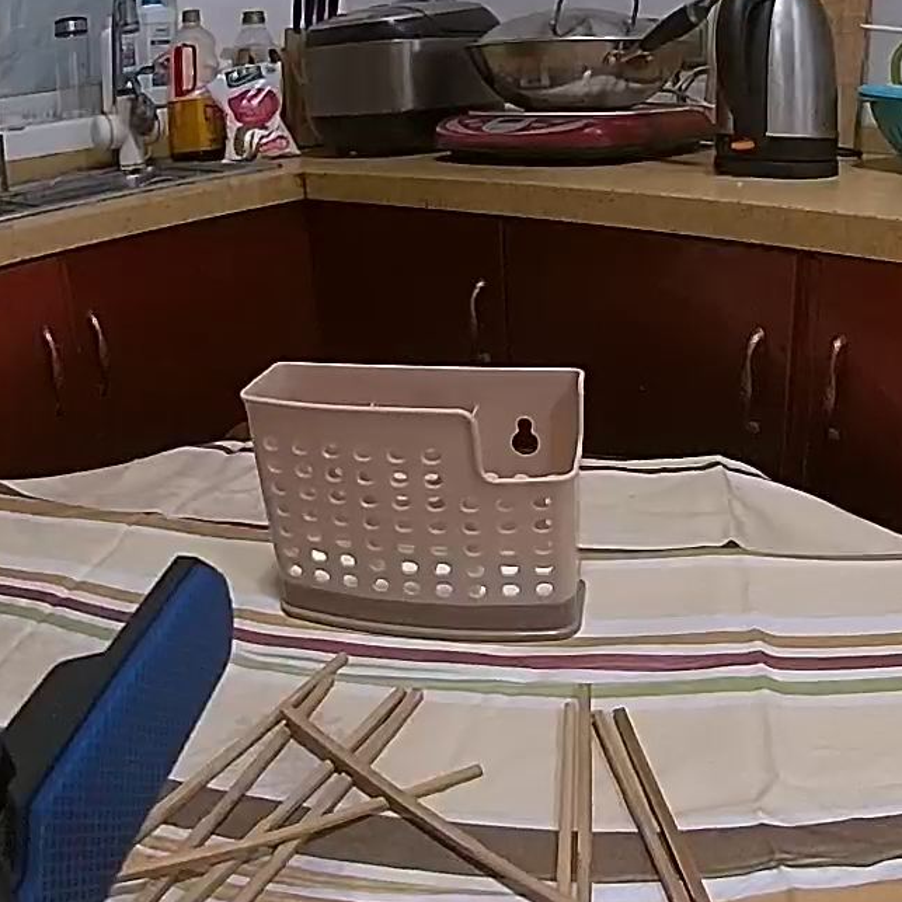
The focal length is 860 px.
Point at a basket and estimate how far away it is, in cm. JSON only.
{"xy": [418, 490], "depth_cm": 44.9}
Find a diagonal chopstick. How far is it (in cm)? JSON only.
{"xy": [396, 711], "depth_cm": 40.9}
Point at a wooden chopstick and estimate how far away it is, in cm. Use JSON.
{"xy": [309, 737], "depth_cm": 37.8}
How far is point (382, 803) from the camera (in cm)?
34.6
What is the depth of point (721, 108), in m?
0.949
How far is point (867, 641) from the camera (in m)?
0.458
